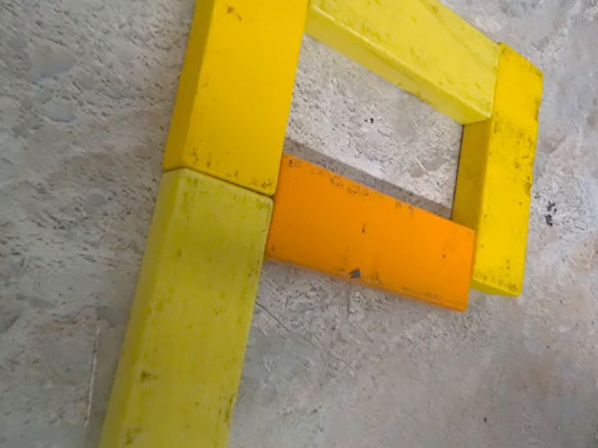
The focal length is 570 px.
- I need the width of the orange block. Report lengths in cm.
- 2.7 cm.
